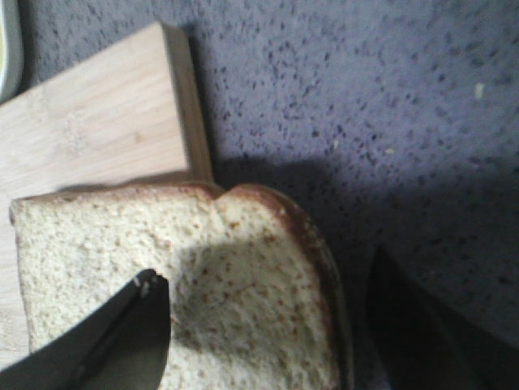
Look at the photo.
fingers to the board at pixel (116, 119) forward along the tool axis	72 millimeters
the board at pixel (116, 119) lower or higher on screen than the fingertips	higher
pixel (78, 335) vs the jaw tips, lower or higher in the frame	lower
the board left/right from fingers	left: 63 millimeters
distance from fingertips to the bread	8 millimeters
